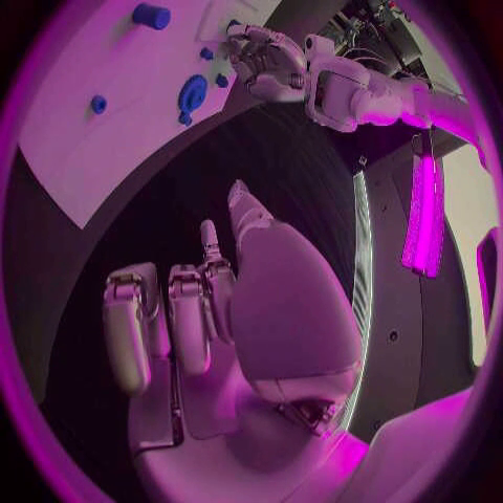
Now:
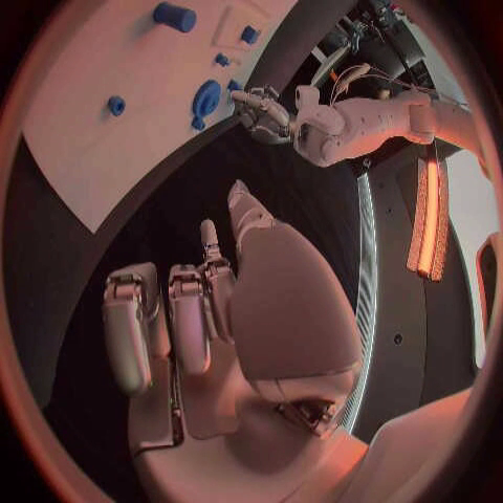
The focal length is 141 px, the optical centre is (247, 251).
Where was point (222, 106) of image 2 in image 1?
[210, 100]
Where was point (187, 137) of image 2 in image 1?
[174, 133]
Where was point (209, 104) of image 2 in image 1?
[195, 99]
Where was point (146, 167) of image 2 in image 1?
[132, 163]
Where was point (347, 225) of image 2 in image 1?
[343, 224]
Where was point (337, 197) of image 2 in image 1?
[333, 196]
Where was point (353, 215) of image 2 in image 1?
[349, 214]
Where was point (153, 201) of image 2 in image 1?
[141, 197]
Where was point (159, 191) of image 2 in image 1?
[148, 187]
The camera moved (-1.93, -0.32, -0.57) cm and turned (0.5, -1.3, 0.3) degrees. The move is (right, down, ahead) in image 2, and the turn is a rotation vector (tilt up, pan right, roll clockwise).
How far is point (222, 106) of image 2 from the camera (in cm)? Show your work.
Same point in image 1: (210, 100)
Lens distortion: too large to triangulate
Estimated depth ≈ 25.0 cm
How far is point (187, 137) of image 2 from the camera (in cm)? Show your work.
Same point in image 1: (174, 133)
Lens distortion: too large to triangulate
Estimated depth ≈ 22.9 cm
